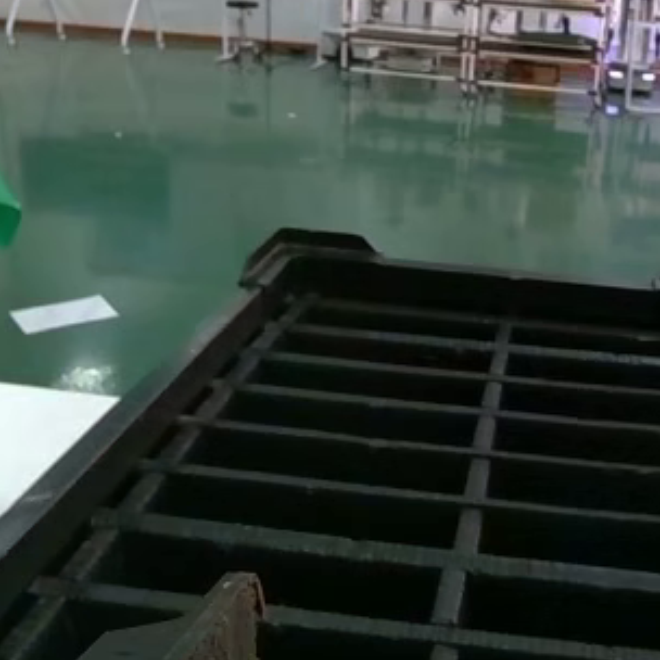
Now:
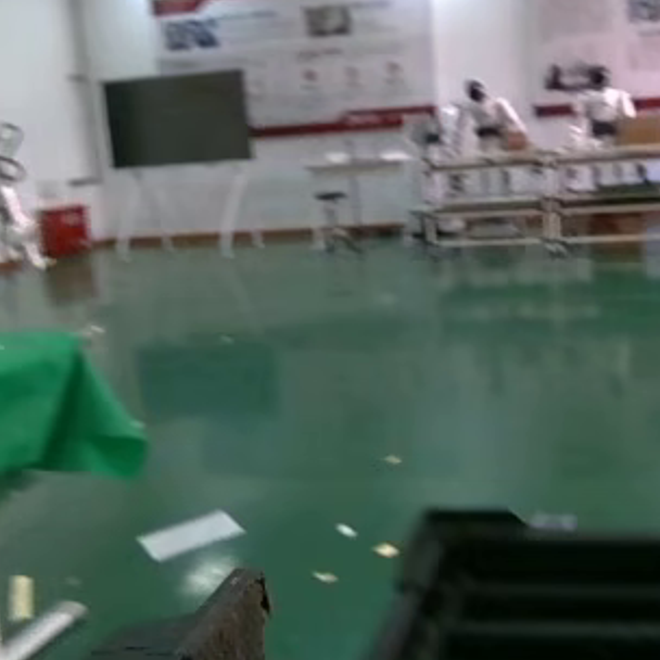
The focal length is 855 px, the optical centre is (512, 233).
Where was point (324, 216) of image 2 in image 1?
[234, 25]
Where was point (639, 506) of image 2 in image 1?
hidden
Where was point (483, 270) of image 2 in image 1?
[393, 102]
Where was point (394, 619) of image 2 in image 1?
[232, 308]
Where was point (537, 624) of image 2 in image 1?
[372, 333]
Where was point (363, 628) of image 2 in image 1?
hidden
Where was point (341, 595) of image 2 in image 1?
hidden
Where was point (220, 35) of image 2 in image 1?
out of view
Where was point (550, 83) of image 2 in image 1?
out of view
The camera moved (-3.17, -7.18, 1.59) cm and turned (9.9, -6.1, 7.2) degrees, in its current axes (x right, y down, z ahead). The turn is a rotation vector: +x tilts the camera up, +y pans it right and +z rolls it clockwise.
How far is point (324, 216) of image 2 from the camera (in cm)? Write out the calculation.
Same point in image 1: (234, 25)
Lens distortion: small
With the camera's turn undone = (234, 25) rotated by (-9.9, 6.1, -7.2) degrees = (323, 209)
Shift in y = 209 - 216 = -7 px, too small to triangulate
Estimated depth ≈ 762.3 cm
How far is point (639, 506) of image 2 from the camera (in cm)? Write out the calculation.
Same point in image 1: hidden, so can't triangulate
Estimated depth ≈ 249.3 cm
